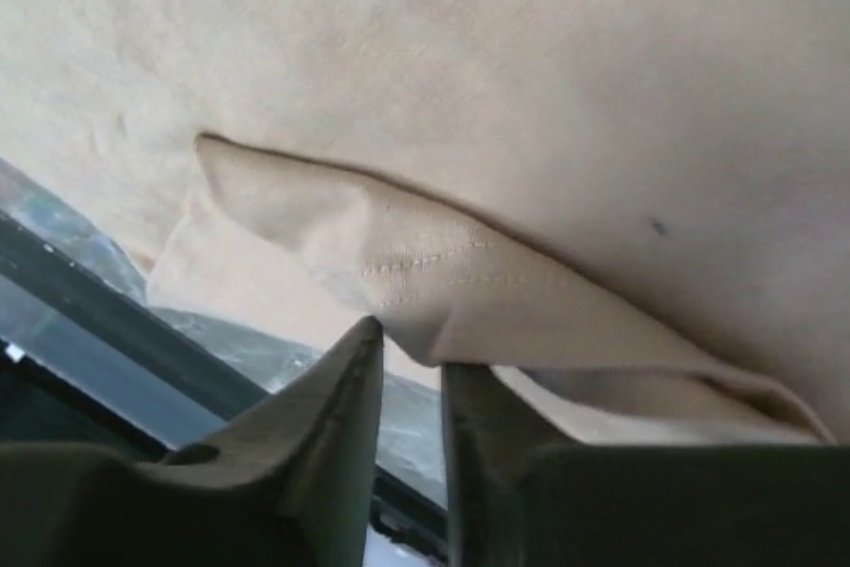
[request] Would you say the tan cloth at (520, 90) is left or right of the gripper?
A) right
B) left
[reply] A) right
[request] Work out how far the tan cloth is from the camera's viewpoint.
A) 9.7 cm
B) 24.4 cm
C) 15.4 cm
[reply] A) 9.7 cm
